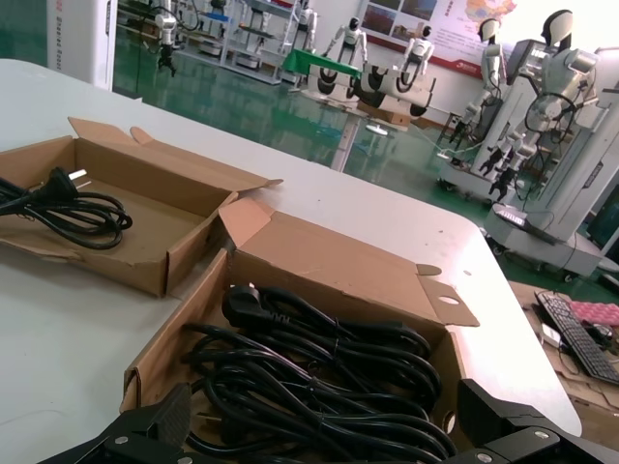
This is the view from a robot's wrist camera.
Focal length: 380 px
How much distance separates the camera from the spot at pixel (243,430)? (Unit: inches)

10.1

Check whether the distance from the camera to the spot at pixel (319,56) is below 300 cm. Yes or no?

no

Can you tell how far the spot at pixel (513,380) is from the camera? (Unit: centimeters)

40.8

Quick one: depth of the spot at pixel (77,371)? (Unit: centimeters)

28.3

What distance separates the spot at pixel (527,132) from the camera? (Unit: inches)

82.1

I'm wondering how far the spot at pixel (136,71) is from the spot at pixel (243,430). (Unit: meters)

4.003

